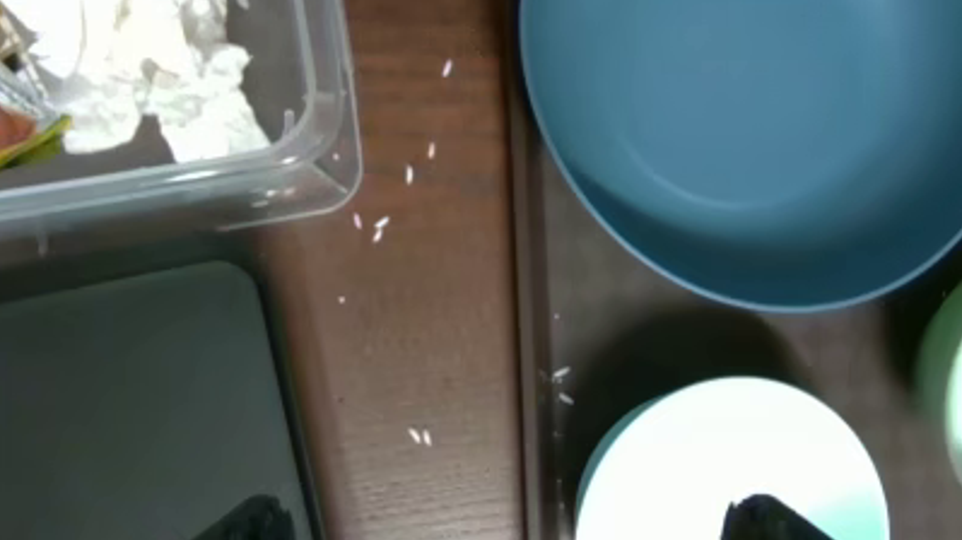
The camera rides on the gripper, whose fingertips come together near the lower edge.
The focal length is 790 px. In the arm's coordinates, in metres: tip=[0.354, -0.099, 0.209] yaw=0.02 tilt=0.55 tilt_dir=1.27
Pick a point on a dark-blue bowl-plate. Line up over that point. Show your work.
Dark-blue bowl-plate: at (775, 47)
Going straight down, the gripper lands at: (398, 381)
Error right in the picture ≈ 0.156 m
Error up in the picture ≈ 0.141 m
Picture right, in the arm's axes = (cos(yaw), sin(yaw)) = (cos(0.02), sin(0.02)) = (1.000, 0.020)
Picture up, in the arm's axes = (-sin(yaw), cos(yaw)) = (-0.020, 1.000)
Move = error right * picture right + error up * picture up = 0.156 * (1.000, 0.020) + 0.141 * (-0.020, 1.000) = (0.153, 0.144) m
Target = tip + move = (0.354, -0.099) + (0.153, 0.144) = (0.507, 0.045) m
Length of the move = sqrt(0.153^2 + 0.144^2) = 0.210 m
Lined up before the move (within 0.02 m)? 0.210 >= 0.02, so no
